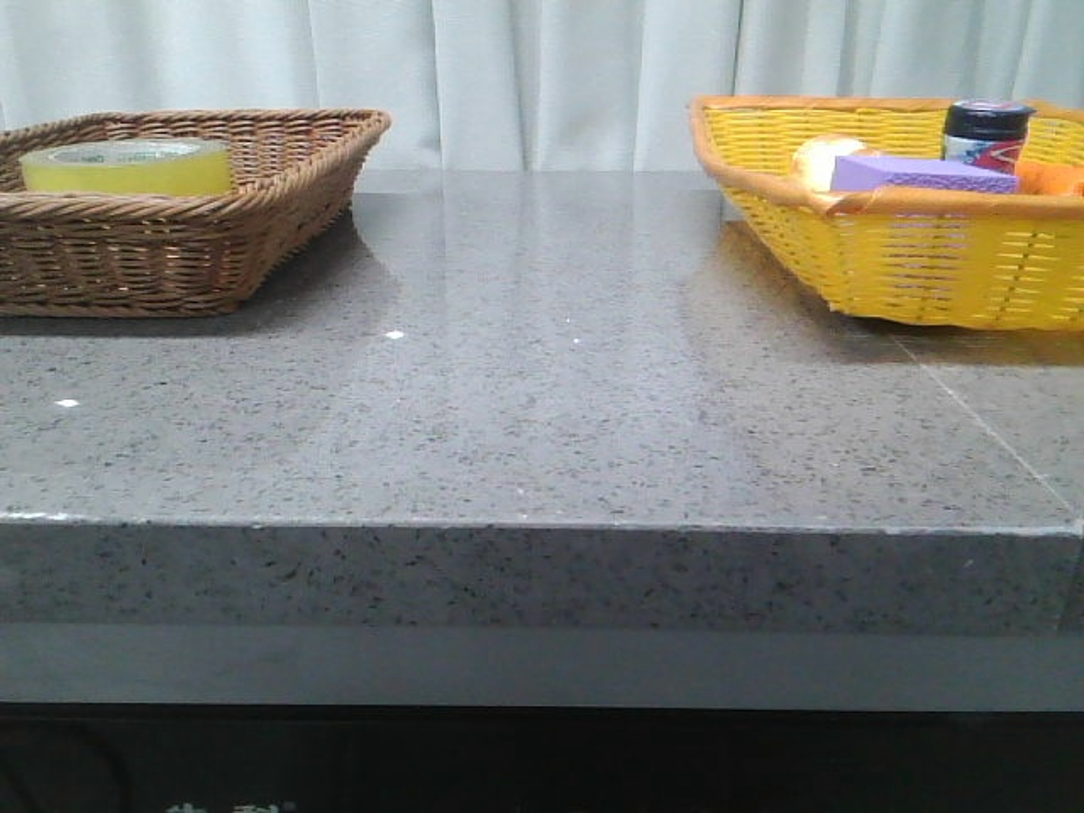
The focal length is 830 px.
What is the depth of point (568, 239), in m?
0.858
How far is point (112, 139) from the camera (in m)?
0.655
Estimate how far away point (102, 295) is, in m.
0.401
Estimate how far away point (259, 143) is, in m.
0.668
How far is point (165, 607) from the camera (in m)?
0.265
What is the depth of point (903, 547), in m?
0.250
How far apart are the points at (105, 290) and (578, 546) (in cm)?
28.3
